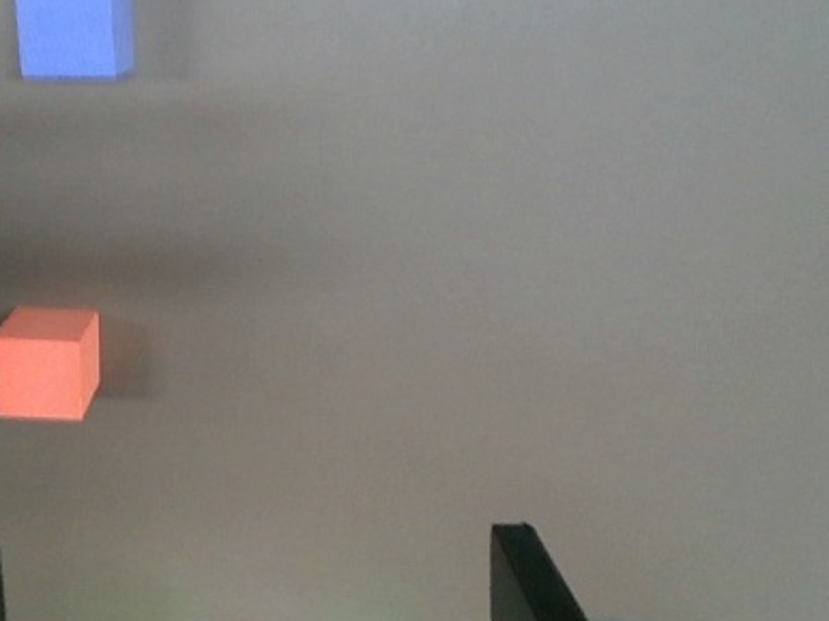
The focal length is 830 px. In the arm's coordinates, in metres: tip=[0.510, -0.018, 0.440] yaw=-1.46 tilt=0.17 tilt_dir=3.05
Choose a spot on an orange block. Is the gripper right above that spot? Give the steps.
Orange block: at (46, 351)
Going straight down, the gripper lands at: (300, 146)
Offset right in the image ≈ -0.175 m
Offset up in the image ≈ -0.130 m
Image right, in the arm's axes = (cos(yaw), sin(yaw)) = (cos(-1.46), sin(-1.46)) = (0.111, -0.994)
Image up, in the arm's axes = (-sin(yaw), cos(yaw)) = (0.994, 0.111)
Move = offset right · image right + offset up · image up = -0.175 · (0.111, -0.994) + (-0.130) · (0.994, 0.111) = (-0.149, 0.160) m
Target = tip + move = (0.510, -0.018) + (-0.149, 0.160) = (0.361, 0.142) m
Length of the move = √((-0.149)² + 0.160²) = 0.219 m
Lined up (within 0.02 m)? 0.219 ≥ 0.02, so no
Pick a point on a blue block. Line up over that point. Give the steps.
Blue block: at (74, 20)
Going straight down, the gripper lands at: (300, 146)
Offset right in the image ≈ -0.136 m
Offset up in the image ≈ 0.091 m
Image right, in the arm's axes = (cos(yaw), sin(yaw)) = (cos(-1.46), sin(-1.46)) = (0.111, -0.994)
Image up, in the arm's axes = (-sin(yaw), cos(yaw)) = (0.994, 0.111)
Move = offset right · image right + offset up · image up = -0.136 · (0.111, -0.994) + 0.091 · (0.994, 0.111) = (0.075, 0.145) m
Target = tip + move = (0.510, -0.018) + (0.075, 0.145) = (0.585, 0.127) m
Length of the move = √(0.075² + 0.145²) = 0.163 m
Lined up already (within 0.02 m)? 0.163 ≥ 0.02, so no
